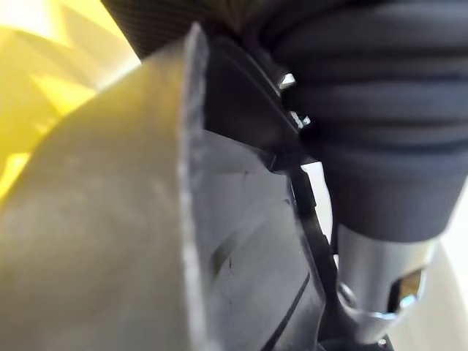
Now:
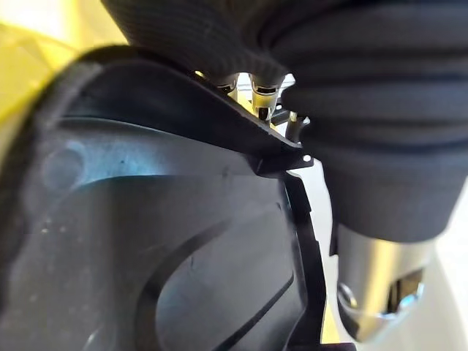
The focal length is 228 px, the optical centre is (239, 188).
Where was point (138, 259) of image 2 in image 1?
hidden
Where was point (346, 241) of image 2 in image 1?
on the gripper
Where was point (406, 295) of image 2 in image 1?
on the gripper
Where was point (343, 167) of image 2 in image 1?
on the gripper
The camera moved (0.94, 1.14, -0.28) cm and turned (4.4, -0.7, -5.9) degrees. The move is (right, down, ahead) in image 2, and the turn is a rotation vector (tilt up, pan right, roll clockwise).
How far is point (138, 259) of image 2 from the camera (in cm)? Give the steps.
Same point in image 1: hidden, so can't triangulate
Depth ~ 9.9 cm
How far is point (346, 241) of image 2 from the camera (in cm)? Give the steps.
Same point in image 1: it moves with the camera, so can't triangulate
Depth ~ 7.5 cm
